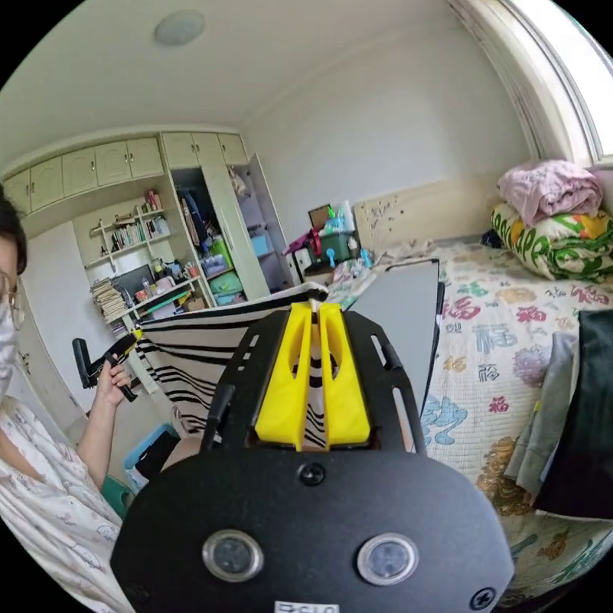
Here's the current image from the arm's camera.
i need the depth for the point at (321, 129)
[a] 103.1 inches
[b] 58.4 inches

[a] 103.1 inches

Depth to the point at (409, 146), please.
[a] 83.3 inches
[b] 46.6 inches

[a] 83.3 inches

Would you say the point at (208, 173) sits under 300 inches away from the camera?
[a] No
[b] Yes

[b] Yes

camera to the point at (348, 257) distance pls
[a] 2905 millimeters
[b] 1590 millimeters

[a] 2905 millimeters

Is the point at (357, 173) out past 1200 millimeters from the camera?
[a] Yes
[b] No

[a] Yes

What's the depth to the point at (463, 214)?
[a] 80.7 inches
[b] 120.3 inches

[a] 80.7 inches

